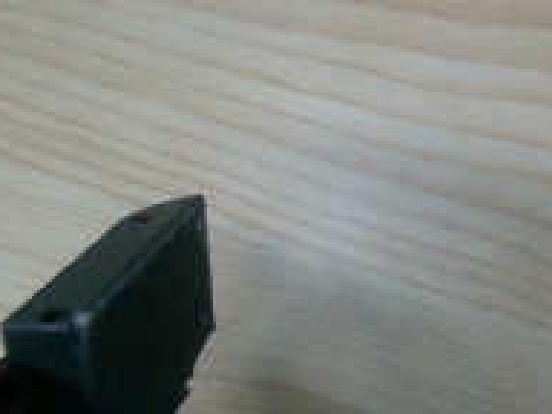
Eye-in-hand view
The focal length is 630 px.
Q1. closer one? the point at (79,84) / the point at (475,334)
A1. The point at (475,334)

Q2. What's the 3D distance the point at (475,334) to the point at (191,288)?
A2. Around 4.9 centimeters

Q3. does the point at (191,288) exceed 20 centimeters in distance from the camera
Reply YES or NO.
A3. NO

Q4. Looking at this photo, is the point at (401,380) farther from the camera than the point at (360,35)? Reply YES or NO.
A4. NO

